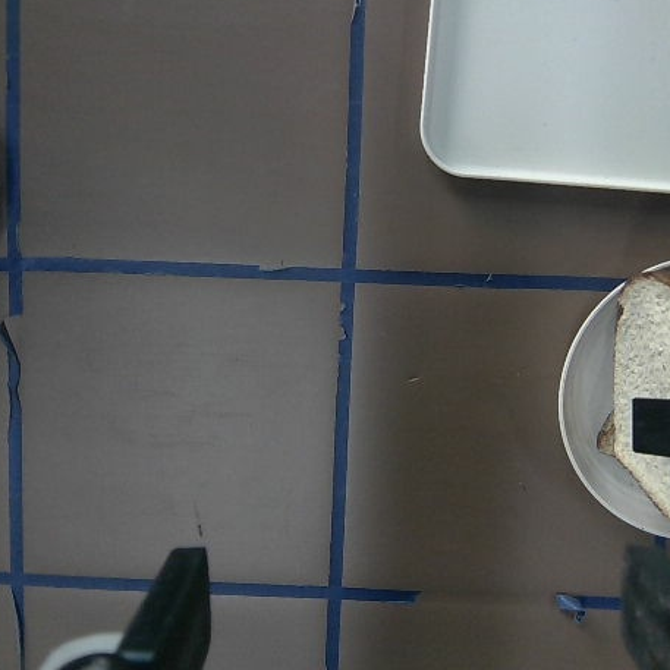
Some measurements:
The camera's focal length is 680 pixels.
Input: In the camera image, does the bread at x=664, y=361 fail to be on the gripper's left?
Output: yes
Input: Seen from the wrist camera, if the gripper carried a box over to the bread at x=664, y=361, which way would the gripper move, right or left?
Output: right
